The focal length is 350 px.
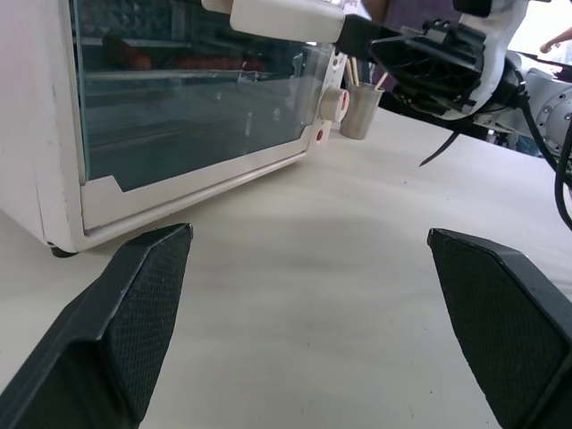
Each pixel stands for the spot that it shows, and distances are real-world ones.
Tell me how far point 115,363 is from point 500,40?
0.939 feet

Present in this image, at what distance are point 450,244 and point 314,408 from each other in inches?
4.92

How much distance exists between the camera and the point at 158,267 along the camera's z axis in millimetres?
77

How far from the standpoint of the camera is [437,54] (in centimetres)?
22.8

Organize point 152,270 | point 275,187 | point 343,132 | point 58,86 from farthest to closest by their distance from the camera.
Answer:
point 343,132 → point 275,187 → point 58,86 → point 152,270

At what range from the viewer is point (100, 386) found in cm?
6.0

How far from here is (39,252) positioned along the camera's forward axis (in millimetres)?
198

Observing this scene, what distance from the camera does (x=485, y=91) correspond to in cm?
24.4

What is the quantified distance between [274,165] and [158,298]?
0.294 meters

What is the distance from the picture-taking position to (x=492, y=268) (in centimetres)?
7.5

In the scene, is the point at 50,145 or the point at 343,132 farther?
the point at 343,132

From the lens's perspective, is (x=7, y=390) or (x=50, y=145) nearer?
(x=7, y=390)

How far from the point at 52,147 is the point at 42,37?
0.067 metres

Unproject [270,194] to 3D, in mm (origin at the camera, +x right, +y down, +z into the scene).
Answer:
(-17, -23, 375)

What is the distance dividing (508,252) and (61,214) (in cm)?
22.7

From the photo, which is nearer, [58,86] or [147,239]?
[147,239]

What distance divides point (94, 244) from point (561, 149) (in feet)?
1.131

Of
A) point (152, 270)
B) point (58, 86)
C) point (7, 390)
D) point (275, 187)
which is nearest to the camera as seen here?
point (7, 390)

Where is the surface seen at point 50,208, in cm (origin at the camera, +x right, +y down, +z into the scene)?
(-14.3, -0.4, 21.1)

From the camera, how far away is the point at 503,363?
69 mm

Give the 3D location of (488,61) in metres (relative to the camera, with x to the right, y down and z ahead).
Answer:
(0.138, -0.105, 0.237)

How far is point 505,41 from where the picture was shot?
0.238 m

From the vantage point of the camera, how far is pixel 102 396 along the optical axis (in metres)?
0.061
